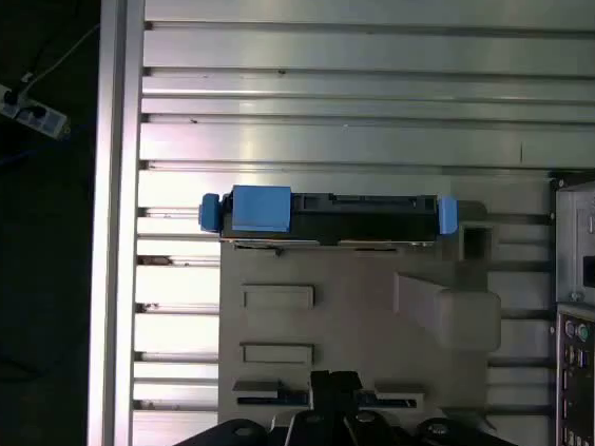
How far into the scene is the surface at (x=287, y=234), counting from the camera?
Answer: Estimated at 0.190 m.
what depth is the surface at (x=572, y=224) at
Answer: About 0.328 m from the camera.
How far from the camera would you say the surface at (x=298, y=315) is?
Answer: Close to 0.332 m.
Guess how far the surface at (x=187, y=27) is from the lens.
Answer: Depth: 0.356 m.
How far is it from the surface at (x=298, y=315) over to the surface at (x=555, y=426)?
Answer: roughly 0.229 m
